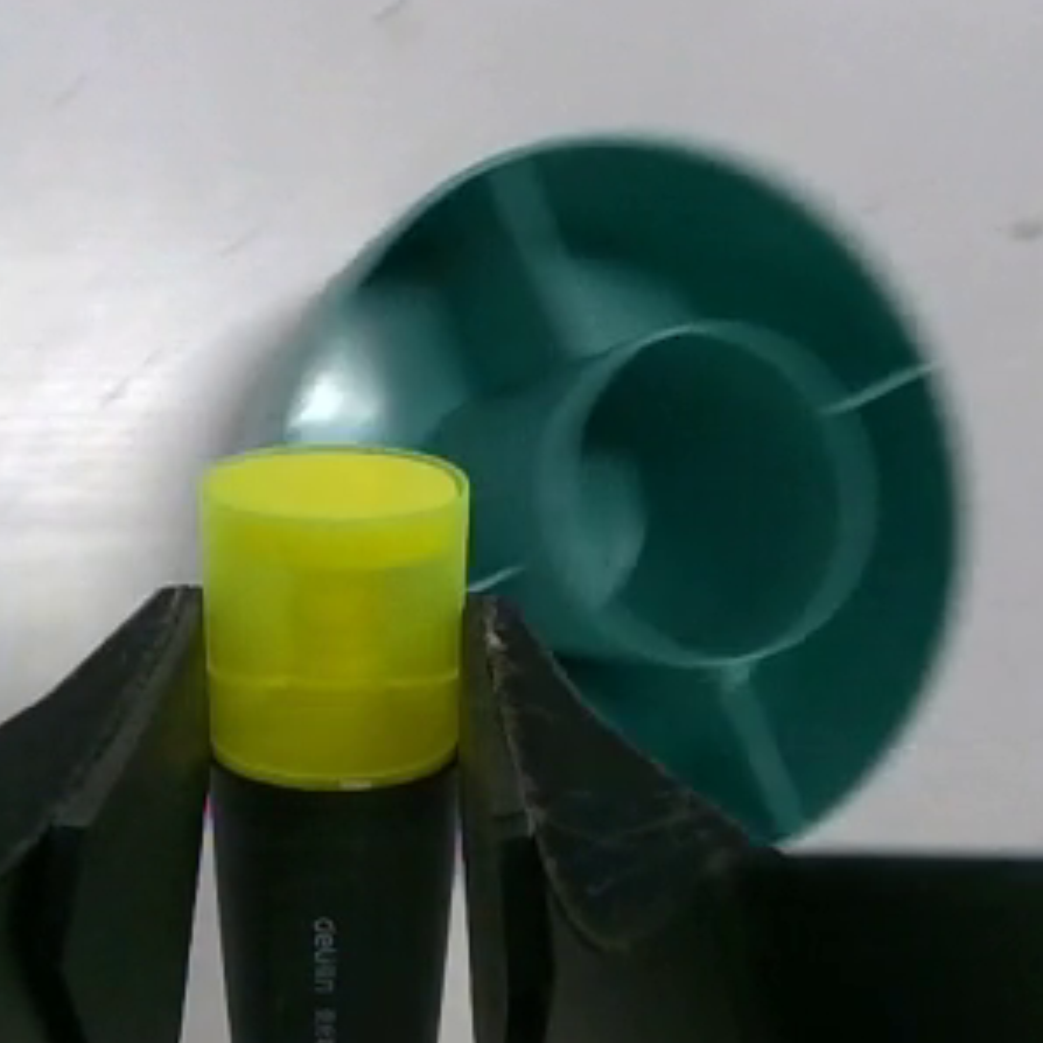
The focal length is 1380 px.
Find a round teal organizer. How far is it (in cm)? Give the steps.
Pixel: (673, 383)
Endpoints: (409, 219), (935, 648)
Apparent size = sqrt((935 - 409)^2 + (648 - 219)^2) = 679 px
Physical size ≈ 14.3 cm
Depth = focal length * physical size / apparent size = 1380 * 14.3 / 679 = 29.1 cm
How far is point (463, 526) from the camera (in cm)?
13.6
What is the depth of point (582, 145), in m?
0.283
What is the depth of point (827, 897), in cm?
3.4
